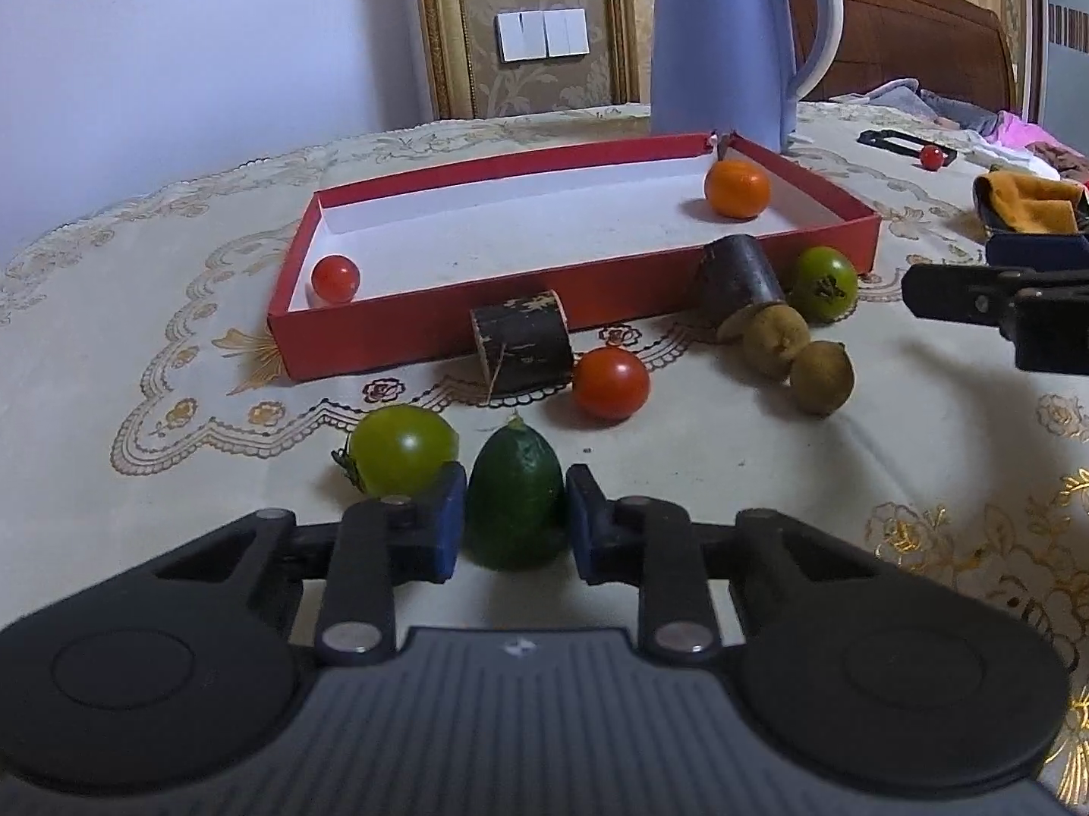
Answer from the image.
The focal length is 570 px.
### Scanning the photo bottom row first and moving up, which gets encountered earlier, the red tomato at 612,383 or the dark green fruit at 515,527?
The dark green fruit.

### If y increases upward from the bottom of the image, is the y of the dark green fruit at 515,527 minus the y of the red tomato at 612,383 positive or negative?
Negative.

